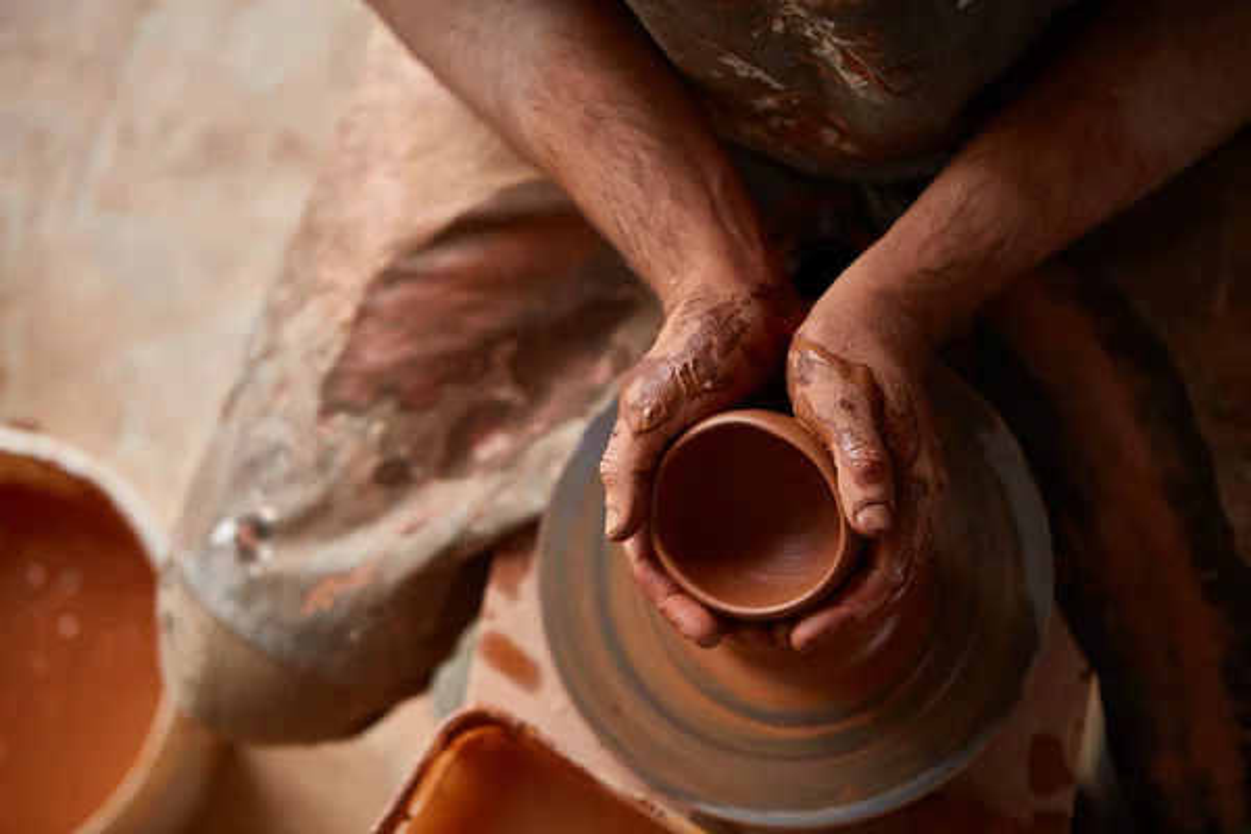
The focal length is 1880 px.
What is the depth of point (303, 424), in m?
1.143
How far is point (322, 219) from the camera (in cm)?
118.3
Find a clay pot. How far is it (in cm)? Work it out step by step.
Location: (751, 516)
Endpoints: (697, 426), (805, 607)
Size in the image = sqrt((805 - 697)^2 + (607 - 426)^2) = 211 px
Actual size: about 10.5 cm
Depth = focal length * actual size / size in the image = 1880 * 10.5 / 211 = 93.6 cm
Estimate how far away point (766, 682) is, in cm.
101.8
